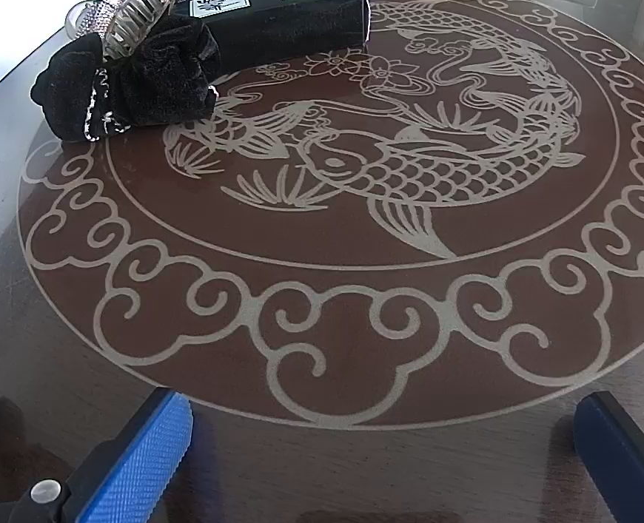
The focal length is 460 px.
**Roughly how far is the silver rhinestone bow clip at pixel 132,4 from the point at 237,345 in the actual scene?
A. 30.5 cm B. 20.8 cm**
B

**The point at 418,92 is how far from the camera?
A. 13.2 cm B. 19.8 cm**
B

**Does the silver rhinestone bow clip at pixel 132,4 lie farther from the camera than the black velvet bow at pixel 128,89?
A. No B. Yes**
B

